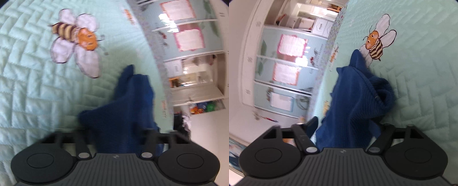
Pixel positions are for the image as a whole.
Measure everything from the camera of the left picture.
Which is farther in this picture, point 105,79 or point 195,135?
point 195,135

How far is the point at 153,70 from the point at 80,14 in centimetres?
41.9

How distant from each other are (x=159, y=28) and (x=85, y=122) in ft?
7.303

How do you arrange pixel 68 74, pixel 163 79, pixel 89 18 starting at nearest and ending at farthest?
pixel 68 74, pixel 89 18, pixel 163 79

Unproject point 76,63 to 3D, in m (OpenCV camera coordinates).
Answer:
(-0.046, -0.043, 0.116)

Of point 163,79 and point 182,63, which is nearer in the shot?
point 163,79

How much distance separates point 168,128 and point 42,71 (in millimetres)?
800

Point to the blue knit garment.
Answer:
(126, 114)

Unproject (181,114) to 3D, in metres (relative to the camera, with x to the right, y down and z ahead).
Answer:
(1.386, 0.309, 1.934)

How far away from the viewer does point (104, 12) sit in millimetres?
188

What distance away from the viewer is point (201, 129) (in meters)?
1.719

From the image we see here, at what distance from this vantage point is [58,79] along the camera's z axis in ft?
0.309

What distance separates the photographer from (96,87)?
0.140 m

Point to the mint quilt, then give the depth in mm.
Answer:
(28,88), 67 mm

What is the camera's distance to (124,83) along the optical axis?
18.6 cm

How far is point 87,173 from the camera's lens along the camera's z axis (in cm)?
4.7

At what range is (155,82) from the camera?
47.4cm

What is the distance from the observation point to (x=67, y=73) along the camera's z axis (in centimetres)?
10.4

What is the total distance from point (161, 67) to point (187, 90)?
8.169ft
